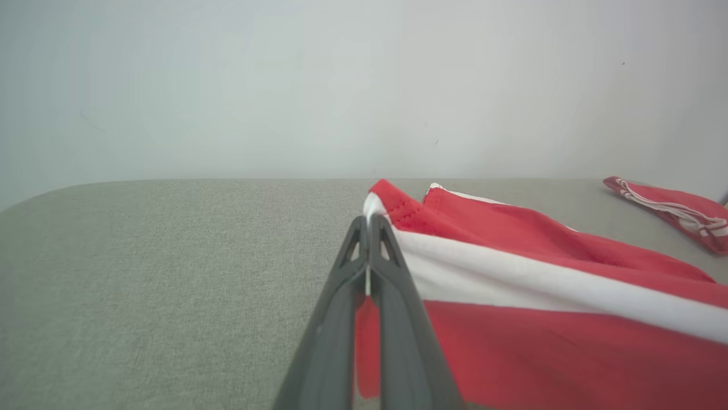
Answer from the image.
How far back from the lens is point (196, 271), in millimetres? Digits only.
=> 232
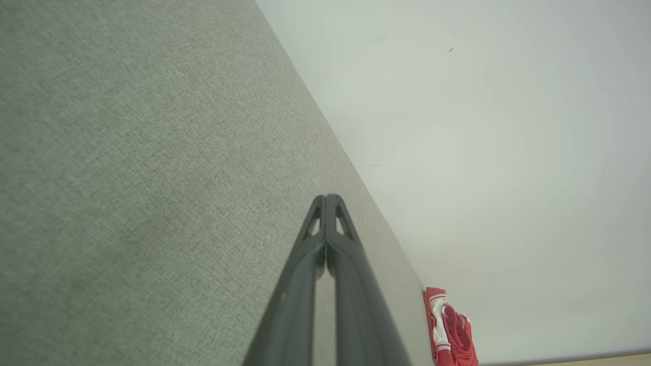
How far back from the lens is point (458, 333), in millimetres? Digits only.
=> 596
